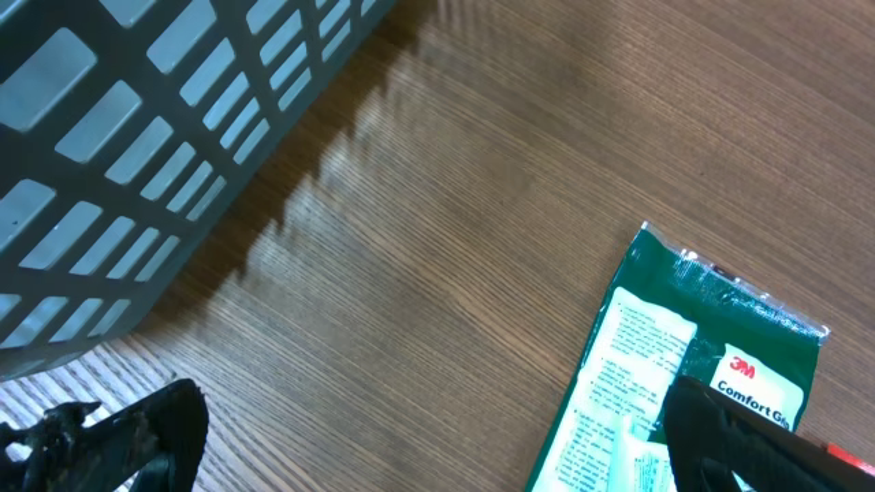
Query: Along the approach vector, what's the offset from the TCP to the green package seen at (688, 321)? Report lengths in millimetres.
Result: 148 mm
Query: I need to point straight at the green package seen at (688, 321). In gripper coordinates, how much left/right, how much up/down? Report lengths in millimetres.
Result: Right by 150 mm, down by 85 mm
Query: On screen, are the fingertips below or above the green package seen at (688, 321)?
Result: Below
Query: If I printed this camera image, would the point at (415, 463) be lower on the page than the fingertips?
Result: Yes
